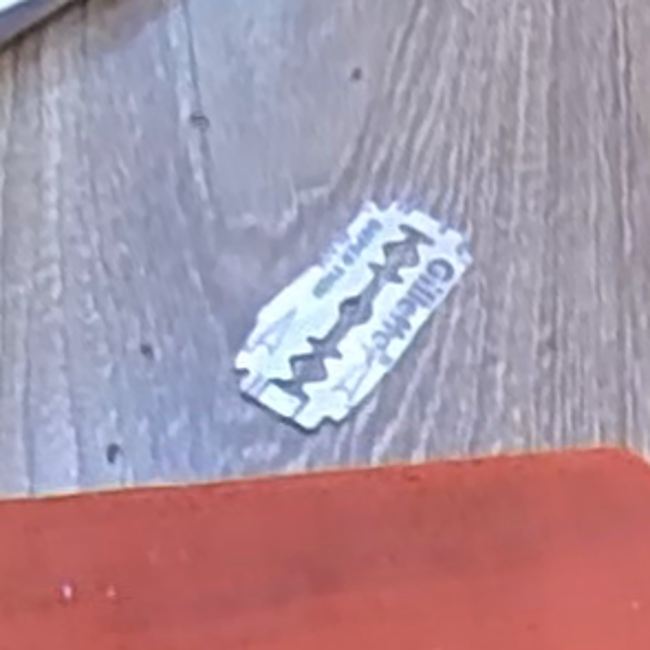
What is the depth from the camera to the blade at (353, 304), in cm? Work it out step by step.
Opposite edges: (429, 214), (268, 413)
Actual span across the line of sight ≈ 3.7 cm
Span in the image = √((429 - 268)² + (413 - 214)²) = 256 px
Focal length ≈ 1590 px
Depth = focal length · actual span / span in the image = 1590 · 3.7 / 256 = 23.0 cm
